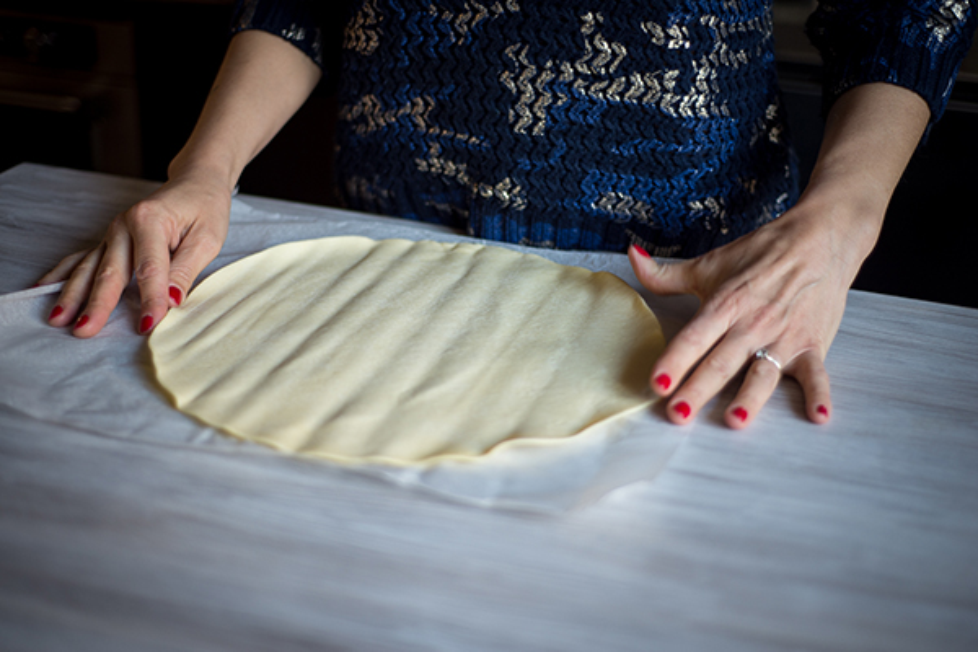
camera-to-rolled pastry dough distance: 585 mm
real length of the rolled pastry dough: 310 mm
